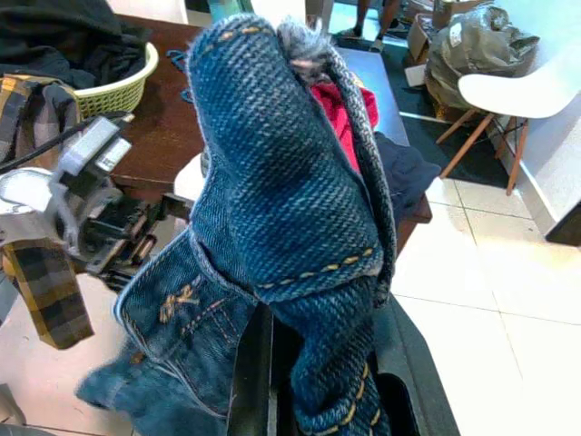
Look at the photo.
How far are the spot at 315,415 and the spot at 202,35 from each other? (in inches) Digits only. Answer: 2.6
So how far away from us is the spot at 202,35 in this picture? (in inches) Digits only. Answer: 2.4
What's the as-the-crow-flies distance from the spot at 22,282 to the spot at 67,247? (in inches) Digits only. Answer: 12.9
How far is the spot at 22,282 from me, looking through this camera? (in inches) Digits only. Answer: 21.9
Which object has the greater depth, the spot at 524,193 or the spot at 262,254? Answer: spot at 524,193
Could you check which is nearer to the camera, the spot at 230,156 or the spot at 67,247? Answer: spot at 230,156
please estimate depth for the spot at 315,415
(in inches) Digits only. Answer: 2.5
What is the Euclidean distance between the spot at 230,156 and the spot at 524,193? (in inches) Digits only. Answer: 71.2
